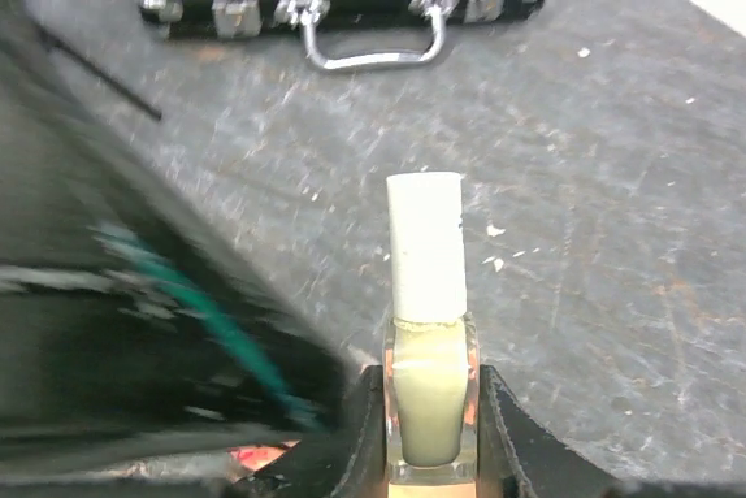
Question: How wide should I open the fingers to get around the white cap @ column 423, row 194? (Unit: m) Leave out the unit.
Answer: 0.015

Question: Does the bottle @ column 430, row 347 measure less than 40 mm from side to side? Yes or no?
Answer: yes

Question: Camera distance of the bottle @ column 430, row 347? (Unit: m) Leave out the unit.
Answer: 0.114

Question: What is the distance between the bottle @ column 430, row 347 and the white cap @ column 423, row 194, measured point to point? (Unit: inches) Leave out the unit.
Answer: 1.2

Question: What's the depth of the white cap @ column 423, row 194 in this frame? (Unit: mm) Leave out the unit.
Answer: 112

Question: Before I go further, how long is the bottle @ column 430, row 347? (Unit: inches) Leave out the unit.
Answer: 2.6

